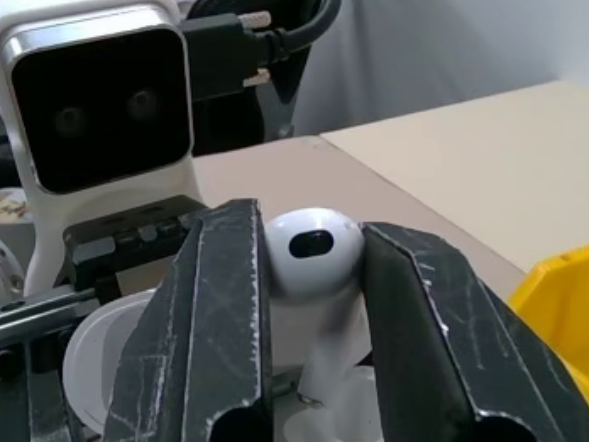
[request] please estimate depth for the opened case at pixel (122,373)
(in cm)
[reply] 6.4 cm
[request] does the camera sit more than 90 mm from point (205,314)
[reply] no
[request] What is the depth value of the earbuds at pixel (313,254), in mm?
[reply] 95 mm
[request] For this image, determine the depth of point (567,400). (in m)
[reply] 0.064 m
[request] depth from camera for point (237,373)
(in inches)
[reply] 2.4 in
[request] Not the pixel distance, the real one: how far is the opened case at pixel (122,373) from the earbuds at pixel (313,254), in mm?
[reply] 38 mm
